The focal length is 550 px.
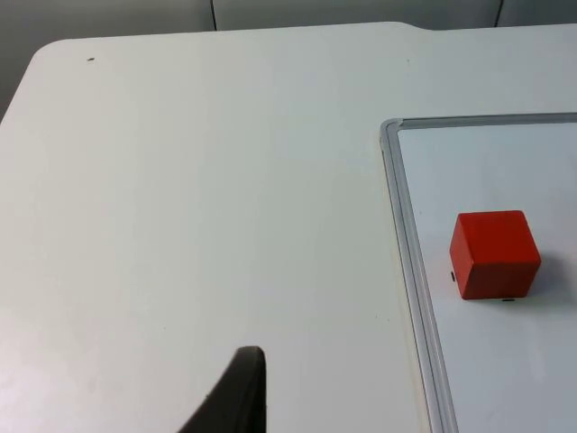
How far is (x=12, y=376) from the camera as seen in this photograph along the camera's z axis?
1.380 ft

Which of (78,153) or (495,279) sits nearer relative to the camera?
(495,279)

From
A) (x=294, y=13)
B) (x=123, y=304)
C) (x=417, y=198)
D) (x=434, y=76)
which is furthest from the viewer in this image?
(x=294, y=13)

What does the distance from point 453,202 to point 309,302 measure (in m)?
0.174

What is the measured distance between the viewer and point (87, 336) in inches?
17.36

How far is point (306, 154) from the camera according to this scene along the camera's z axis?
22.77 inches

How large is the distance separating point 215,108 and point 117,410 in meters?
0.360

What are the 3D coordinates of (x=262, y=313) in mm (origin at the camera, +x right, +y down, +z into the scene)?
(-24, 71, 449)

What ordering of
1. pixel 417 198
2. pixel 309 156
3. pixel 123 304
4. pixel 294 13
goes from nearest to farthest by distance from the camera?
1. pixel 123 304
2. pixel 417 198
3. pixel 309 156
4. pixel 294 13

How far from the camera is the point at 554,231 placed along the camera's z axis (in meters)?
0.490

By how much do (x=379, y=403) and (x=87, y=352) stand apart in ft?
0.740

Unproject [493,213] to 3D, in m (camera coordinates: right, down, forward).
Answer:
(0.157, -0.010, 0.434)

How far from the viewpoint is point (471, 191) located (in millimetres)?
527

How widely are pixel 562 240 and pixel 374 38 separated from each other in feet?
1.237

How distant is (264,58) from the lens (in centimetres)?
70.5

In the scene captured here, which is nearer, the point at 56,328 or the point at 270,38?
the point at 56,328

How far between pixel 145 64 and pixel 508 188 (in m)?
0.460

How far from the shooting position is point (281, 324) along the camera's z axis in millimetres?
442

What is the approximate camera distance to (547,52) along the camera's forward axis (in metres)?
0.688

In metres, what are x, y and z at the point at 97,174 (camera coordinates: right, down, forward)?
(-0.198, -0.053, 0.569)

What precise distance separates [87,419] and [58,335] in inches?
3.15

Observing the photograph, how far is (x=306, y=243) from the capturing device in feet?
1.633

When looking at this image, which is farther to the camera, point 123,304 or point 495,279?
point 123,304
